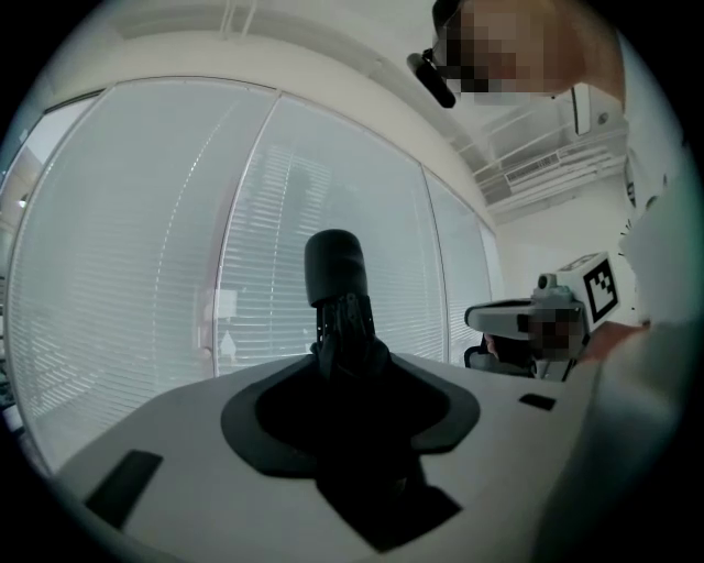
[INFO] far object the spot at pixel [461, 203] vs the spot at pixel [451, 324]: the spot at pixel [461, 203]
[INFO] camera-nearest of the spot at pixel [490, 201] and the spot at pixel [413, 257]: the spot at pixel [413, 257]
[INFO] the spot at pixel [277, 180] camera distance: 0.51 m
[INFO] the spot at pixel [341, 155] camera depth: 0.69 m
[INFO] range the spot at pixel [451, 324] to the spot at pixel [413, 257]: 0.50 m
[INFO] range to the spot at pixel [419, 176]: 1.07 m
